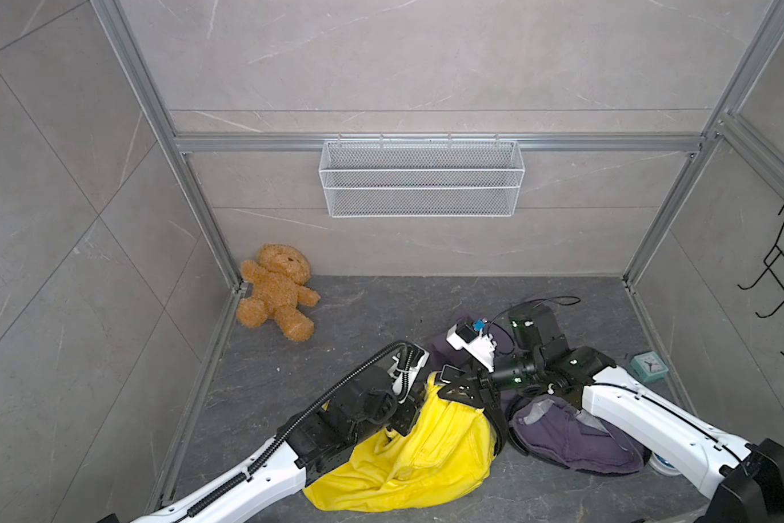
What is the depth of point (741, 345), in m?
0.873
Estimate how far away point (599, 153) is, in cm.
97.4
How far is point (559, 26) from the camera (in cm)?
77.2
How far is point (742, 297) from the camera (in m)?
0.856
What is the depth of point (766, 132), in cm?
81.0
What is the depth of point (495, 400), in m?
0.672
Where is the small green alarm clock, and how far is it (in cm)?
(648, 366), 101.2 cm
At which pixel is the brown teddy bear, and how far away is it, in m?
(276, 281), 1.097 m
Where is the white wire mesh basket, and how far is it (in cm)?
(347, 179), 91.0 cm
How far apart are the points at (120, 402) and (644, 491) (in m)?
1.053
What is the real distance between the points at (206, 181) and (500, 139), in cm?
71.0
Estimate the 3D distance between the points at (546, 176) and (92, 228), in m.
0.949
